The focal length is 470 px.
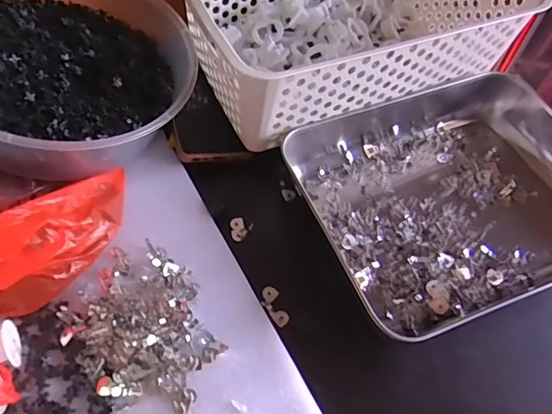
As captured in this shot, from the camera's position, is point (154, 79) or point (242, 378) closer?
point (242, 378)

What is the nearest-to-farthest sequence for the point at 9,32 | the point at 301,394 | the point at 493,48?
the point at 301,394 → the point at 9,32 → the point at 493,48

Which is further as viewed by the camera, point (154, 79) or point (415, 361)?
point (154, 79)

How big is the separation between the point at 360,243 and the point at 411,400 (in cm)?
12.0

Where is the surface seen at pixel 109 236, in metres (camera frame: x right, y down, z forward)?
(-0.139, 0.025, 0.387)

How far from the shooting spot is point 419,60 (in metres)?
0.42

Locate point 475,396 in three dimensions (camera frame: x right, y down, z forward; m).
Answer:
(0.141, 0.134, 0.363)

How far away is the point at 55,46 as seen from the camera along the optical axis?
0.41 metres

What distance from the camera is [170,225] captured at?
403 mm

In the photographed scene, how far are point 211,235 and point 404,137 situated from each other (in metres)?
0.22

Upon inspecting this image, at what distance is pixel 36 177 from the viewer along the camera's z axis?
15.32 inches

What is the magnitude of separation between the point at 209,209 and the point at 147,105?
0.353 ft

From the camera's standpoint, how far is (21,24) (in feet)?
1.33

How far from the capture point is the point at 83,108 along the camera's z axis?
0.38 m

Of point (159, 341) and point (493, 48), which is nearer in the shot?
point (159, 341)

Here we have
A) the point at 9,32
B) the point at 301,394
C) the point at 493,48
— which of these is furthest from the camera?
the point at 493,48

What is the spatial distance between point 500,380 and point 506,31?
294 millimetres

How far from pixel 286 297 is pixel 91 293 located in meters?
0.15

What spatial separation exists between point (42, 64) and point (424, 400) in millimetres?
404

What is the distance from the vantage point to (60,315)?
348 millimetres

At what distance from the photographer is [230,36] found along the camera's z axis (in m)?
0.50

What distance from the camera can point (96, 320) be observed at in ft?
1.15

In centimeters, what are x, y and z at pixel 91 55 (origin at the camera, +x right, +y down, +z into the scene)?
(-17.5, -14.4, 42.8)
